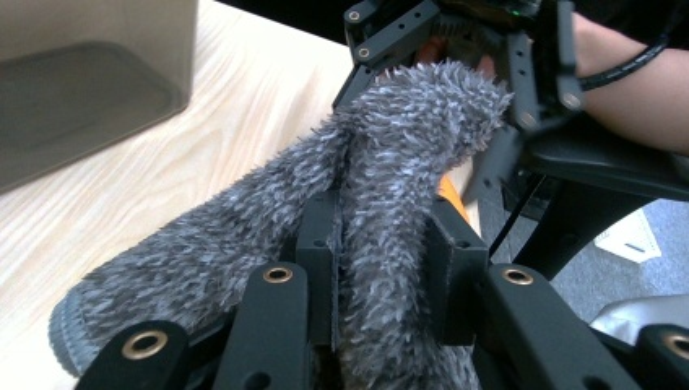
Q1. What's the length of the vector from the sock seen at (390, 163) to the point at (121, 158)?
A. 0.57 m B. 0.88 m C. 0.36 m D. 0.23 m
A1. D

Q2. In terms of depth, which comes first from the camera: the sock seen at (390, 163) or the point at (504, 51)?
A. the point at (504, 51) B. the sock seen at (390, 163)
A2. B

Q3. In terms of depth, which comes first from the camera: the point at (189, 125) or the point at (564, 116)?
A. the point at (189, 125) B. the point at (564, 116)
A3. B

Q4. Guess how far the point at (121, 158) is from the lens.
A. 0.53 m B. 0.12 m C. 0.25 m
A4. C

Q5. i need the depth for the point at (60, 57)
A. 0.21 m B. 0.10 m C. 0.15 m D. 0.29 m
A5. A

